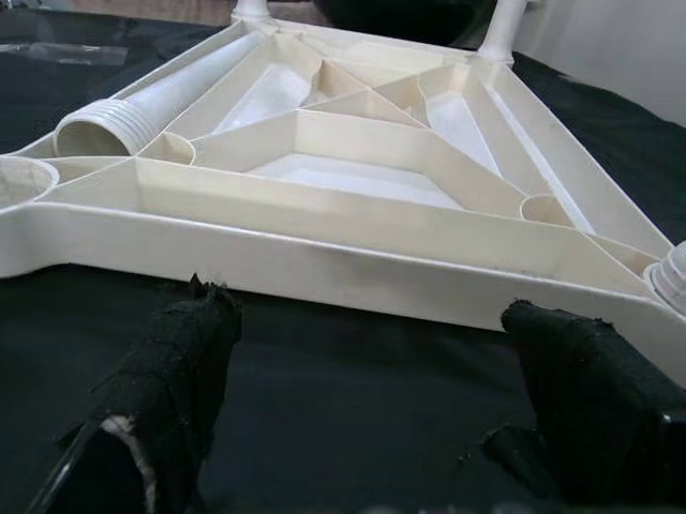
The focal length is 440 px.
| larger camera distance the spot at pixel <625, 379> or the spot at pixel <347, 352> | The spot at pixel <347, 352>. |
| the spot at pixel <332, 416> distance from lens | 15.0 centimeters. |
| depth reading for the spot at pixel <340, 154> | 30.0 centimeters. |
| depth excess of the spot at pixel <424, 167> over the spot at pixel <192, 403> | 22.7 centimeters. |
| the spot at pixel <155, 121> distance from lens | 24.1 centimeters. |
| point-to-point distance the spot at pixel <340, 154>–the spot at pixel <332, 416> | 19.6 centimeters. |
